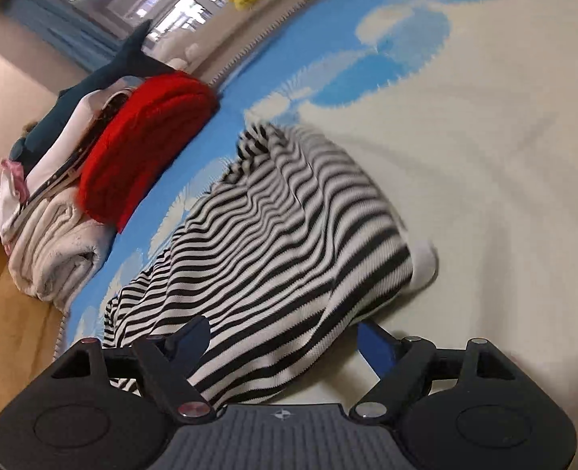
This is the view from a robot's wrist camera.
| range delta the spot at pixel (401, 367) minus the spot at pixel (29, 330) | -0.859 m |
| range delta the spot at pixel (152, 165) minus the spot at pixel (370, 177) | 0.611 m |
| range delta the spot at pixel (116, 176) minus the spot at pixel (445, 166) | 0.631 m |
